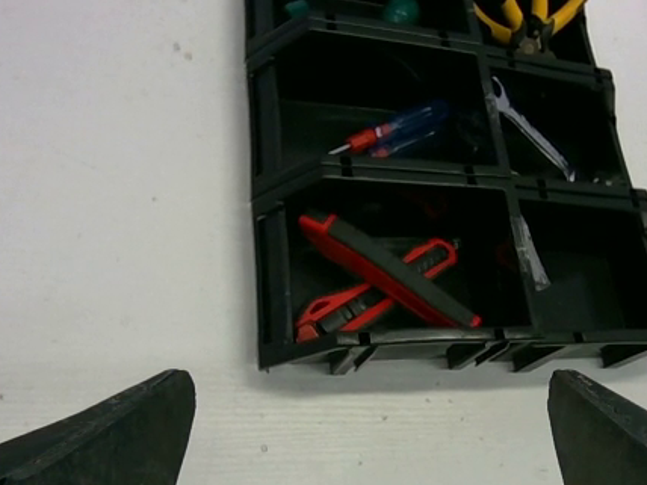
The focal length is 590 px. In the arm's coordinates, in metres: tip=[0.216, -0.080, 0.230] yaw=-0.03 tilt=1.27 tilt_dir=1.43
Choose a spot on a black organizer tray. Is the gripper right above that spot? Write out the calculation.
Black organizer tray: at (479, 345)
Where the gripper would land: (253, 477)
Error right in the image ≈ 0.130 m
Error up in the image ≈ 0.080 m
Image right, in the arm's axes = (cos(yaw), sin(yaw)) = (cos(-0.03), sin(-0.03)) = (1.000, -0.030)
Image up, in the arm's axes = (-sin(yaw), cos(yaw)) = (0.030, 1.000)
Move = error right · image right + error up · image up = 0.130 · (1.000, -0.030) + 0.080 · (0.030, 1.000) = (0.132, 0.076) m
Goal = tip + move = (0.216, -0.080) + (0.132, 0.076) = (0.348, -0.004) m
Length of the move = √(0.132² + 0.076²) = 0.152 m
Lined up (within 0.02 m)? 0.152 ≥ 0.02, so no
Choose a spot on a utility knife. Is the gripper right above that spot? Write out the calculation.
Utility knife: at (389, 265)
Where the gripper would land: (253, 477)
Error right in the image ≈ 0.073 m
Error up in the image ≈ 0.135 m
Image right, in the arm's axes = (cos(yaw), sin(yaw)) = (cos(-0.03), sin(-0.03)) = (1.000, -0.030)
Image up, in the arm's axes = (-sin(yaw), cos(yaw)) = (0.030, 1.000)
Move = error right · image right + error up · image up = 0.073 · (1.000, -0.030) + 0.135 · (0.030, 1.000) = (0.077, 0.133) m
Goal = tip + move = (0.216, -0.080) + (0.077, 0.133) = (0.293, 0.053) m
Length of the move = √(0.077² + 0.133²) = 0.154 m
Lined up (within 0.02 m)? 0.154 ≥ 0.02, so no
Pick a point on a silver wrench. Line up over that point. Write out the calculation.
Silver wrench: at (529, 124)
Where the gripper would land: (253, 477)
Error right in the image ≈ 0.201 m
Error up in the image ≈ 0.292 m
Image right, in the arm's axes = (cos(yaw), sin(yaw)) = (cos(-0.03), sin(-0.03)) = (1.000, -0.030)
Image up, in the arm's axes = (-sin(yaw), cos(yaw)) = (0.030, 1.000)
Move = error right · image right + error up · image up = 0.201 · (1.000, -0.030) + 0.292 · (0.030, 1.000) = (0.210, 0.286) m
Goal = tip + move = (0.216, -0.080) + (0.210, 0.286) = (0.426, 0.206) m
Length of the move = √(0.210² + 0.286²) = 0.355 m
Lined up to begin with (within 0.02 m)? 0.355 ≥ 0.02, so no
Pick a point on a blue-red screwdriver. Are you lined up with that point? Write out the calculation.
Blue-red screwdriver: at (396, 130)
Where the gripper would land: (253, 477)
Error right in the image ≈ 0.087 m
Error up in the image ≈ 0.266 m
Image right, in the arm's axes = (cos(yaw), sin(yaw)) = (cos(-0.03), sin(-0.03)) = (1.000, -0.030)
Image up, in the arm's axes = (-sin(yaw), cos(yaw)) = (0.030, 1.000)
Move = error right · image right + error up · image up = 0.087 · (1.000, -0.030) + 0.266 · (0.030, 1.000) = (0.095, 0.263) m
Goal = tip + move = (0.216, -0.080) + (0.095, 0.263) = (0.311, 0.183) m
Length of the move = √(0.095² + 0.263²) = 0.280 m
Lined up (within 0.02 m)? 0.280 ≥ 0.02, so no
